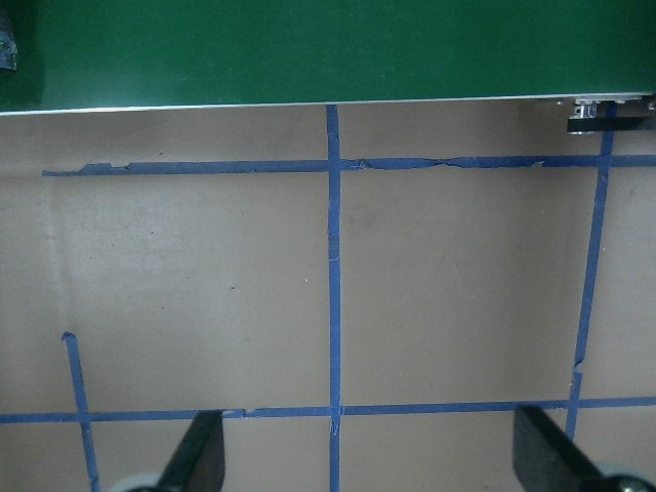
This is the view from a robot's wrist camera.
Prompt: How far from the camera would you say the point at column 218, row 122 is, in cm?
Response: 39.6 centimeters

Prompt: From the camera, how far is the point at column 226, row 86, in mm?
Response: 322 millimeters

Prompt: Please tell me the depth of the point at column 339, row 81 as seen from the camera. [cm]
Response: 32.3 centimeters

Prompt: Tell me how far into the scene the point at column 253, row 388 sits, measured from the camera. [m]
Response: 0.457 meters

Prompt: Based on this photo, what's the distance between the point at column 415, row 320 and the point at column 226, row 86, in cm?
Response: 26.3 centimeters

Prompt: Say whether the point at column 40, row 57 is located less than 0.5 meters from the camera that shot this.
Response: yes

